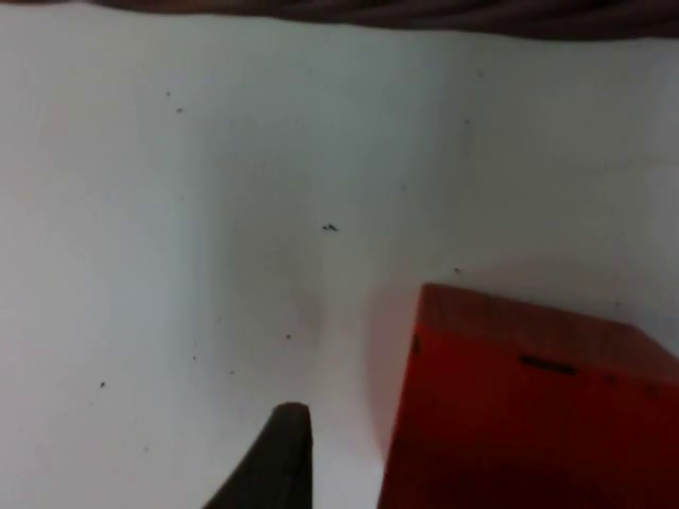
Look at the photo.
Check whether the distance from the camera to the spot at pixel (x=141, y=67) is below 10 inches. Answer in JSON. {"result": true}
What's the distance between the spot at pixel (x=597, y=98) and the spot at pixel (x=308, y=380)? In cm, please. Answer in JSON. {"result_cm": 9.2}
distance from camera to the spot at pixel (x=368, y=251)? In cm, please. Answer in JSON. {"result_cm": 15.2}
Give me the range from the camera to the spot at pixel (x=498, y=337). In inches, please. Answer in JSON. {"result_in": 4.3}
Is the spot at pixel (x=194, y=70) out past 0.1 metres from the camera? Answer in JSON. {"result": true}
